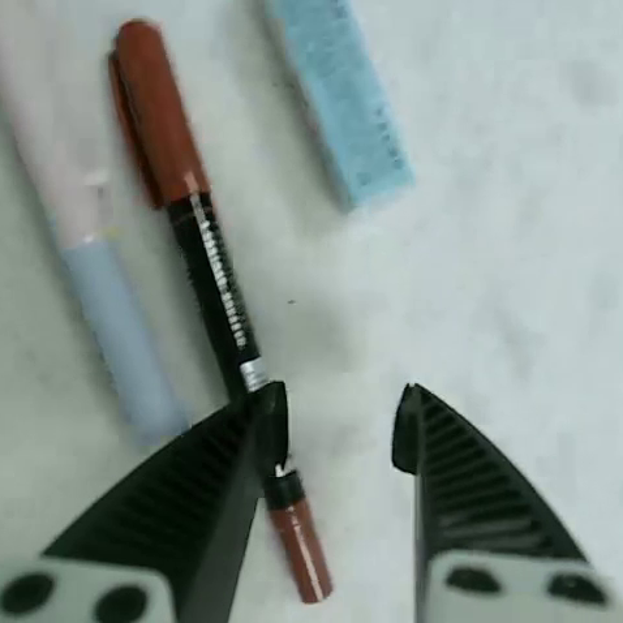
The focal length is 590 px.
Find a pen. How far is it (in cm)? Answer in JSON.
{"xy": [14, 42], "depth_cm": 14.3}
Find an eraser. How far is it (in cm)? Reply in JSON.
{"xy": [316, 30], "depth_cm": 13.8}
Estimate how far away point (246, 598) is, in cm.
16.1
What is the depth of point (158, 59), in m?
0.139
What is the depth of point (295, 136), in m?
0.151
